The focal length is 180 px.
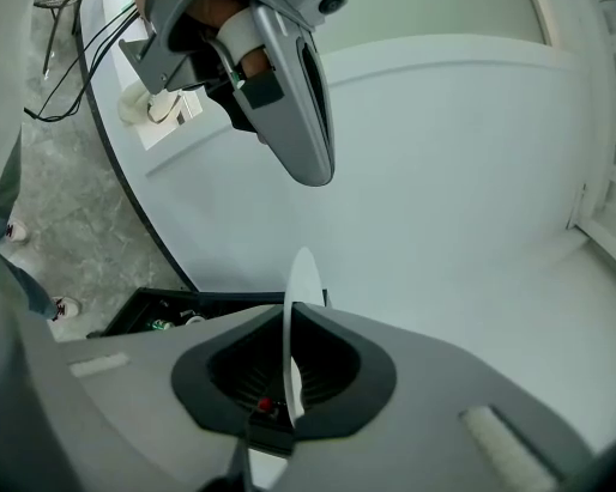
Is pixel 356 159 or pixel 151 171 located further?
pixel 151 171

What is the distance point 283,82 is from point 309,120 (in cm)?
2.3

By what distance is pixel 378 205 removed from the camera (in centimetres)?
64.7

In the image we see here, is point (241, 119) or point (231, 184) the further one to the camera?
point (231, 184)

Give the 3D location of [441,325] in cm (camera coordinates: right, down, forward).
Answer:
(59.1, 36.3, 70.0)

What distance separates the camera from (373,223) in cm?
69.4

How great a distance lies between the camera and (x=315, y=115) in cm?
8.3

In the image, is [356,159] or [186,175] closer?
[356,159]

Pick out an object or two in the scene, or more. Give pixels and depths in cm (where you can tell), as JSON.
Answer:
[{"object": "cabinet", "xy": [165, 307], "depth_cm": 72.9}, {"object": "plate", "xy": [305, 278]}]

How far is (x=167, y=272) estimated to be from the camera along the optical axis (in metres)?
1.029

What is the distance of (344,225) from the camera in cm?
71.4

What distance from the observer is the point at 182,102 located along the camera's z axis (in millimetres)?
550

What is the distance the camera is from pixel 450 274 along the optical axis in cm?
81.1

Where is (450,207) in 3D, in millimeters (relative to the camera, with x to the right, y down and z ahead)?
(563, -134, 615)

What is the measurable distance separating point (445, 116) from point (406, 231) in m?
0.446

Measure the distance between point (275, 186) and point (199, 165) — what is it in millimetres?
337

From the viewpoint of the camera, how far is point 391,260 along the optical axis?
79.1cm

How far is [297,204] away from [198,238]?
1.909ft
